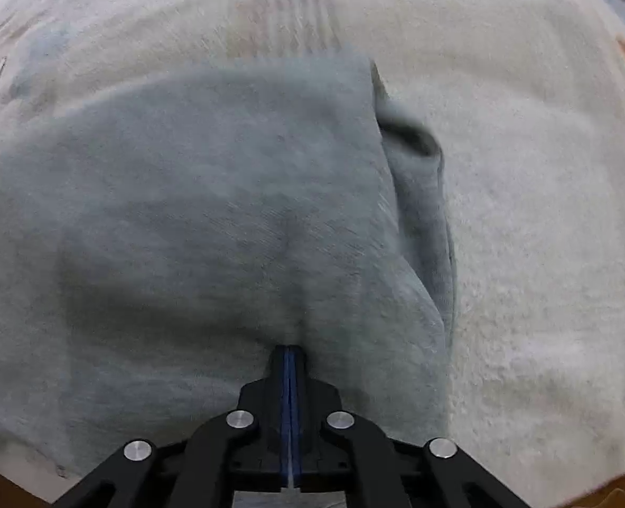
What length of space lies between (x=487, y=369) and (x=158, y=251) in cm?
15.1

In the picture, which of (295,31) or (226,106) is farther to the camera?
(295,31)

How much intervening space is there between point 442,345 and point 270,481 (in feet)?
0.262

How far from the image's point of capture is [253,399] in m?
0.086

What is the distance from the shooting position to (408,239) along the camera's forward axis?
0.423 ft

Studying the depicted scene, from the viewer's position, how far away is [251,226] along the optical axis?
115 mm

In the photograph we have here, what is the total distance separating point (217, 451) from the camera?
61 mm

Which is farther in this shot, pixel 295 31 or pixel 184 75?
pixel 295 31

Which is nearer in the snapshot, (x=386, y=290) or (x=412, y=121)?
(x=386, y=290)

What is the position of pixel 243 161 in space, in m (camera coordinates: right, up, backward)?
(-0.026, 0.036, -0.120)

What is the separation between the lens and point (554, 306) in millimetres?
129

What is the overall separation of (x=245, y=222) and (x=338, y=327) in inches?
1.97

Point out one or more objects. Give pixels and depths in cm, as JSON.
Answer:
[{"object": "fuzzy white blanket", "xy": [550, 248], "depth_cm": 13.3}, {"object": "grey sweatshirt", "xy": [159, 248], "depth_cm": 11.5}]

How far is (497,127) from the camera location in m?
0.142

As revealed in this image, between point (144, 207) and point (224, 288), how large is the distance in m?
0.048

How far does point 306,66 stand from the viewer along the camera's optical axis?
0.132 meters

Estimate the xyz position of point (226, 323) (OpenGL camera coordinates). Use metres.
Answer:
(-0.031, -0.025, -0.114)

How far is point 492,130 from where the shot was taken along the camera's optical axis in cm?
14.1
